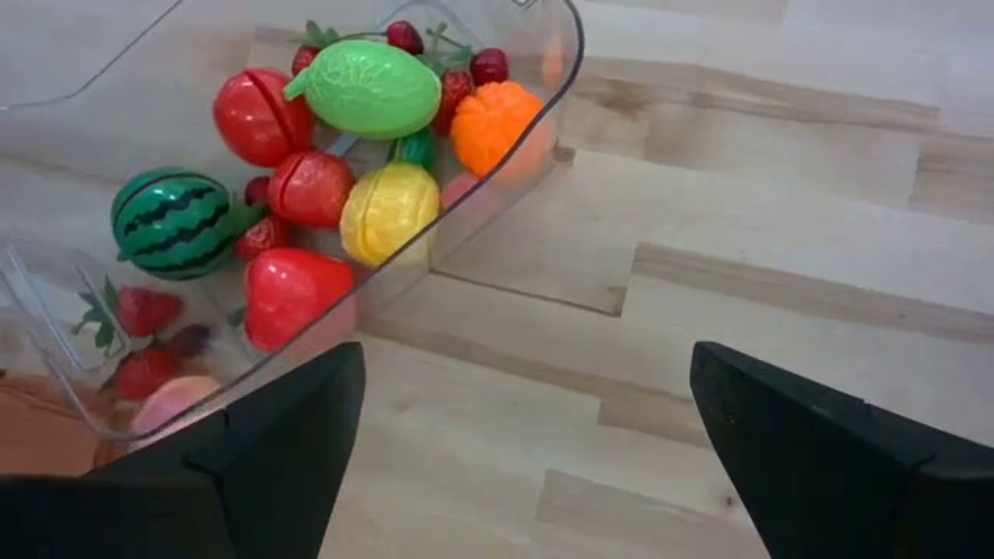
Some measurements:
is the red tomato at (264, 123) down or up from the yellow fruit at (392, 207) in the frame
up
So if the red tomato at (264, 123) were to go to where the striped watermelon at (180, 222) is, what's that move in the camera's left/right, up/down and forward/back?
4.1cm left, then 5.4cm down, then 0.7cm back
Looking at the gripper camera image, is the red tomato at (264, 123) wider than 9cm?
no
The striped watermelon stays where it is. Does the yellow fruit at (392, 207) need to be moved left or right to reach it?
left
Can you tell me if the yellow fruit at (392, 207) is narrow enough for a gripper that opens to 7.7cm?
yes
